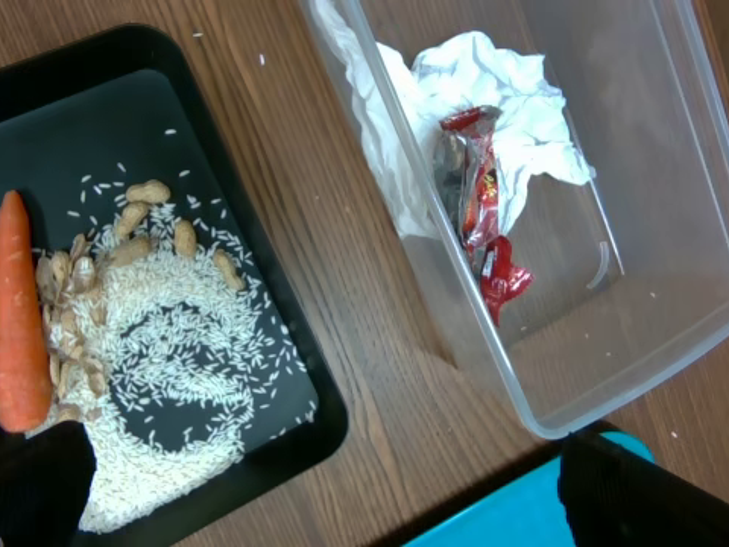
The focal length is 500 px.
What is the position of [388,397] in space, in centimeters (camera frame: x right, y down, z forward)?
(1.6, 8.8, 35.2)

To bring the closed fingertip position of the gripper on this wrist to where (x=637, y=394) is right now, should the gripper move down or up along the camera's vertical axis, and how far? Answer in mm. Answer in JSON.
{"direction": "down", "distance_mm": 34}

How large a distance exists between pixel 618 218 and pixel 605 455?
35.1cm

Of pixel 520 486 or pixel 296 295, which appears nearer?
pixel 296 295

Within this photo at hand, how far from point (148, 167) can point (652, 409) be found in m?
0.433

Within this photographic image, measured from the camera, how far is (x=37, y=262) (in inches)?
10.71

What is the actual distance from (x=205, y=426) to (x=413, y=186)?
0.201 metres

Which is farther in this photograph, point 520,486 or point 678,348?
point 520,486

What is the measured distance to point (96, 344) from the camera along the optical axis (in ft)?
0.936

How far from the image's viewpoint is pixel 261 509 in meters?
0.327

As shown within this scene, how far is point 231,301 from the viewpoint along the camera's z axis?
1.023 ft

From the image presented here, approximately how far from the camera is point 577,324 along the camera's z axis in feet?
1.306

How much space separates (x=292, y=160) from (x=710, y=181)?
0.861 feet

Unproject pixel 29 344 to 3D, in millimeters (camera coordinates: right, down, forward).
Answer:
(-186, 39, 259)

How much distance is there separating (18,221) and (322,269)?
183mm

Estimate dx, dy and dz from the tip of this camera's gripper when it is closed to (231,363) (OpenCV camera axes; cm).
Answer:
(-7.9, 2.4, 21.9)

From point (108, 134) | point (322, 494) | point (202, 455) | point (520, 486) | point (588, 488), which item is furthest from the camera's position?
point (520, 486)

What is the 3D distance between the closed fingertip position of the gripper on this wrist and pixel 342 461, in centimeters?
26.7

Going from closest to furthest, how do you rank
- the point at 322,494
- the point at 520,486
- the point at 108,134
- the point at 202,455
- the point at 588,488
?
the point at 588,488, the point at 108,134, the point at 202,455, the point at 322,494, the point at 520,486

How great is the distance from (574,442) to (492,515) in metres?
0.329

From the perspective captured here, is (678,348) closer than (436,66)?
Yes

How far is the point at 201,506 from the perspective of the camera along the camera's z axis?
0.993 feet

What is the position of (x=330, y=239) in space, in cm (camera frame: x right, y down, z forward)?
(-2.4, -2.3, 33.2)

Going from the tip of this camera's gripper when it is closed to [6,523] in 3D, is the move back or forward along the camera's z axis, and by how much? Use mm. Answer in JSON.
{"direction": "back", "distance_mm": 27}

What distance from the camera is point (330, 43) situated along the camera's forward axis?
1.027ft

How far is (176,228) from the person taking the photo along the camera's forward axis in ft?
0.979

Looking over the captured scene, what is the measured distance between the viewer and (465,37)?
33.2 cm
